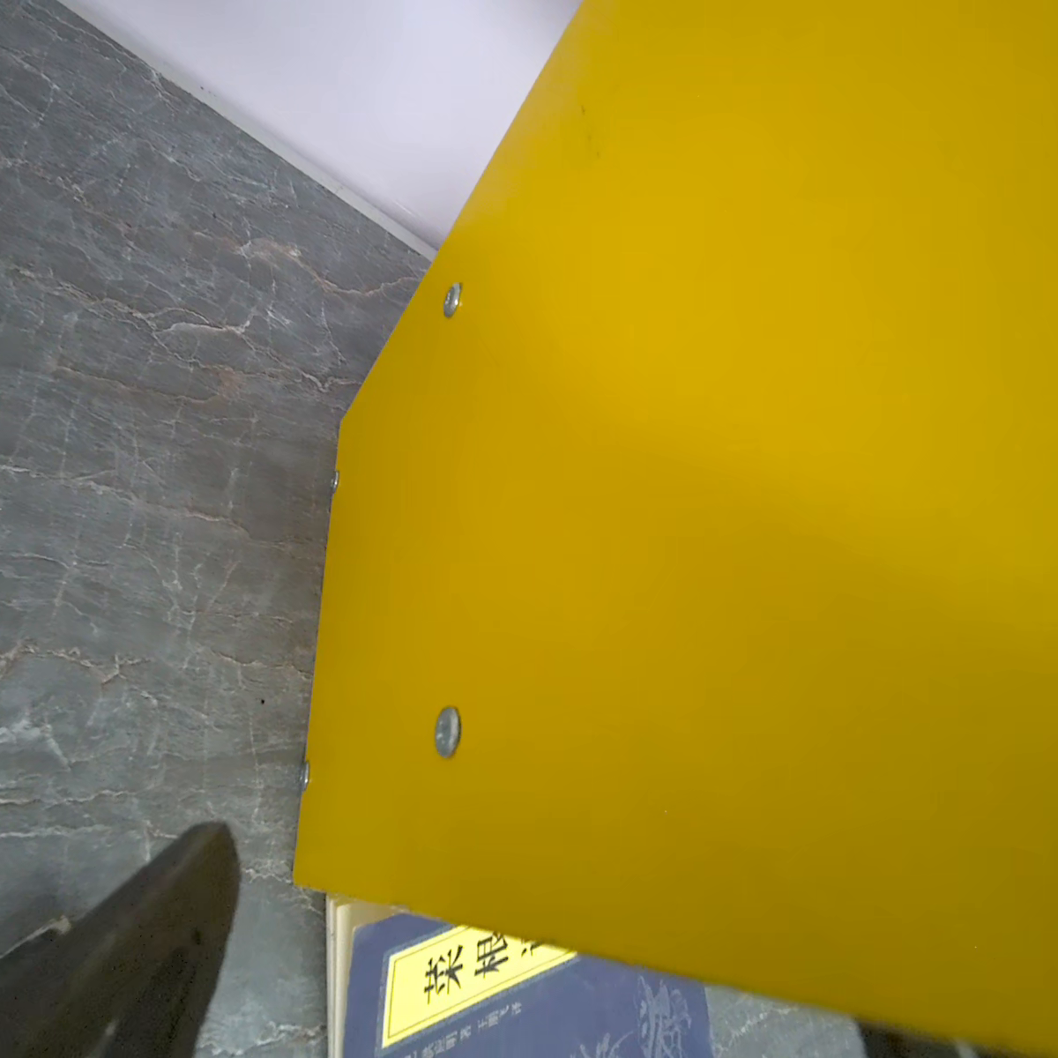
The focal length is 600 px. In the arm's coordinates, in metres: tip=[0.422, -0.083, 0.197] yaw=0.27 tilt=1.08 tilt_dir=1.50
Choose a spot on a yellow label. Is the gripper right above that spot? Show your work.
Yellow label: at (468, 964)
Spot straight below the gripper: (254, 875)
Gap right in the picture ≈ 0.076 m
Gap up in the picture ≈ -0.028 m
Picture right, in the arm's axes = (cos(yaw), sin(yaw)) = (cos(0.27), sin(0.27)) = (0.964, 0.267)
Picture up, in the arm's axes = (-sin(yaw), cos(yaw)) = (-0.267, 0.964)
Move = gap right · picture right + gap up · picture up = 0.076 · (0.964, 0.267) + (-0.028) · (-0.267, 0.964) = (0.081, -0.007) m
Goal = tip + move = (0.422, -0.083) + (0.081, -0.007) = (0.503, -0.090) m
Distance to move = √(0.081² + (-0.007)²) = 0.081 m
Lined up (within 0.02 m)? 0.081 ≥ 0.02, so no
